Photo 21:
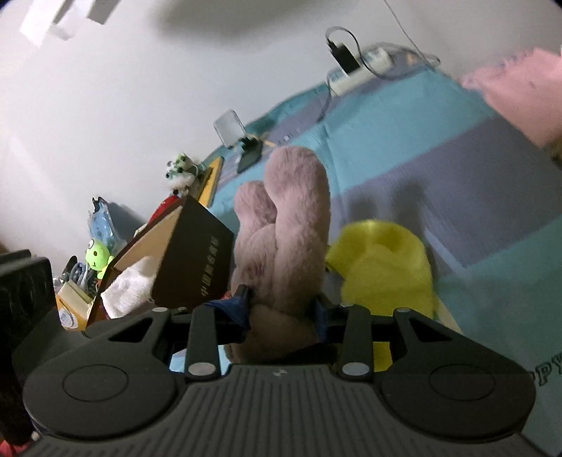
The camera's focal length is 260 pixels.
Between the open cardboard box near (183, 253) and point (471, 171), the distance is 0.36 m.
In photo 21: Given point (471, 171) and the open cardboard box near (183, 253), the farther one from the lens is the open cardboard box near (183, 253).
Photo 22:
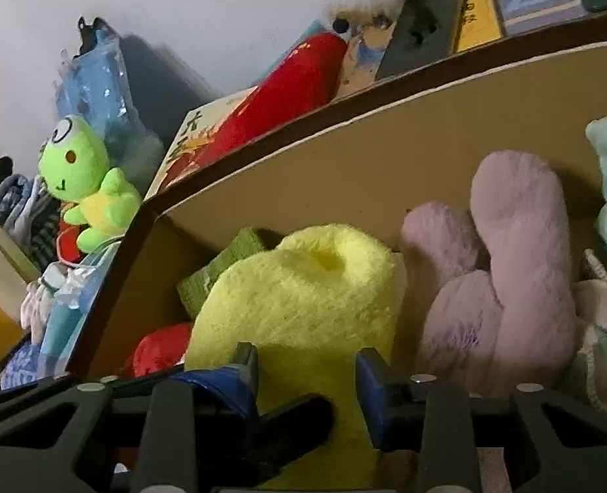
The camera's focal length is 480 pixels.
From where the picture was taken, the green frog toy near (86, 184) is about 0.59 m away.
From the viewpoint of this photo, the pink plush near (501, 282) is 0.17 m away.
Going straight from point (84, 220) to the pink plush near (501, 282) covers 0.61 m.
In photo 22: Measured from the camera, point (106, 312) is 0.27 m away.
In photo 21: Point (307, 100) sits 0.62 m from the camera.
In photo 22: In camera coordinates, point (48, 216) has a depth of 0.81 m.
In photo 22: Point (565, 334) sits 0.15 m from the camera.
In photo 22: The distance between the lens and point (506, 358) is 0.15 m.
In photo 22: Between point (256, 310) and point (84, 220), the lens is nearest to point (256, 310).
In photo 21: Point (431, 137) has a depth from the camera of 0.28 m.
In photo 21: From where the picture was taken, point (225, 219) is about 0.50 m away.
